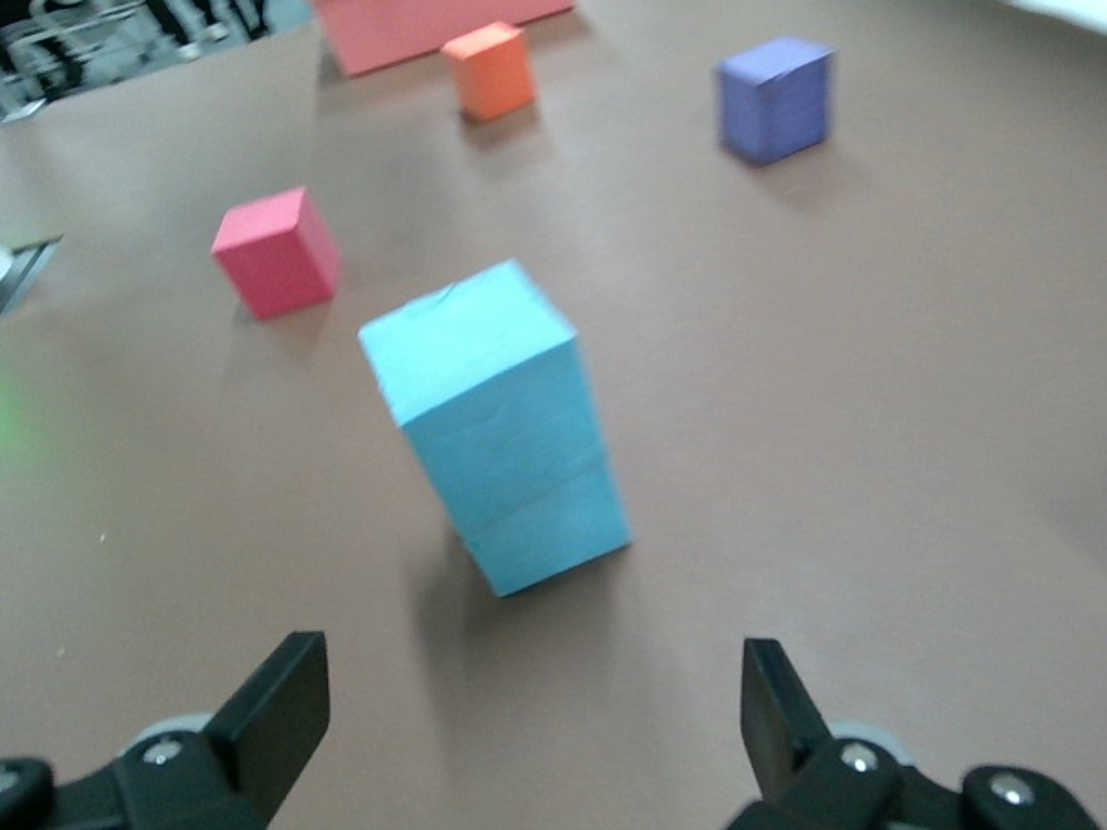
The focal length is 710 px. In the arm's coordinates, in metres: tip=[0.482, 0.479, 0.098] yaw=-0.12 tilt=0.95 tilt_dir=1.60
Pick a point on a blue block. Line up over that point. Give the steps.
Blue block: pixel (476, 363)
Where the gripper would land: (623, 800)
Offset right in the image ≈ -0.021 m
Offset up in the image ≈ 0.093 m
Image right, in the arm's axes = (cos(yaw), sin(yaw)) = (cos(-0.12), sin(-0.12)) = (0.993, -0.120)
Image up, in the arm's axes = (-sin(yaw), cos(yaw)) = (0.120, 0.993)
Move = offset right × image right + offset up × image up = -0.021 × (0.993, -0.120) + 0.093 × (0.120, 0.993) = (-0.010, 0.095) m
New position = tip + move = (0.482, 0.479) + (-0.010, 0.095) = (0.472, 0.574) m
Length of the move = √((-0.010)² + 0.095²) = 0.096 m
Already lined up (within 0.02 m)? 0.096 ≥ 0.02, so no
